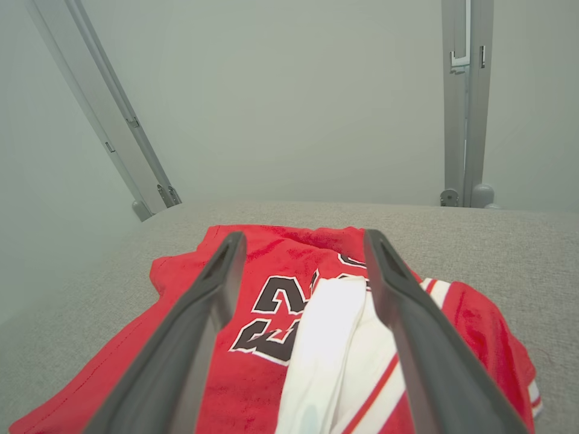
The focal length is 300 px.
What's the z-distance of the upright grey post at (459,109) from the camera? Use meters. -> 0.543 meters
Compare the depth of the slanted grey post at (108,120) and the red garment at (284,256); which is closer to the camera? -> The red garment
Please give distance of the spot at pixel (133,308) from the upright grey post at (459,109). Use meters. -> 0.617 meters
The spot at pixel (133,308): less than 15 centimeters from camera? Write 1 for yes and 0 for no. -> 0
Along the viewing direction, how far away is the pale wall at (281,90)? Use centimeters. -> 69.6 centimeters
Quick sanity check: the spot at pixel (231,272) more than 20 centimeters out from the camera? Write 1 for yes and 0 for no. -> 0
